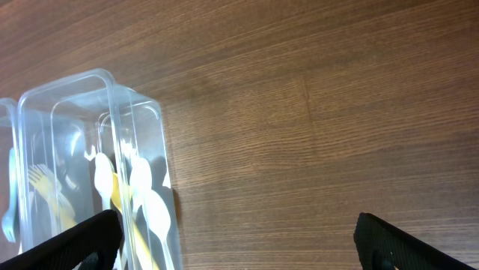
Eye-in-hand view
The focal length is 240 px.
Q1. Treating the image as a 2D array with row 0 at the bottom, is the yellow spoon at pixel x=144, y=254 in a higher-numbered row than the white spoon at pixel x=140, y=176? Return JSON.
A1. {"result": "no"}

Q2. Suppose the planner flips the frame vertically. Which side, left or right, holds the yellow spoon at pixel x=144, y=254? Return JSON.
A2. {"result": "left"}

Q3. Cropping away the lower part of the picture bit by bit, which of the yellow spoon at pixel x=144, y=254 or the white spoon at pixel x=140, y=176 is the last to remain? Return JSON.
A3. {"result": "the white spoon"}

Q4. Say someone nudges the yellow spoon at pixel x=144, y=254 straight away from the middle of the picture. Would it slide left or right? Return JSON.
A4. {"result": "left"}

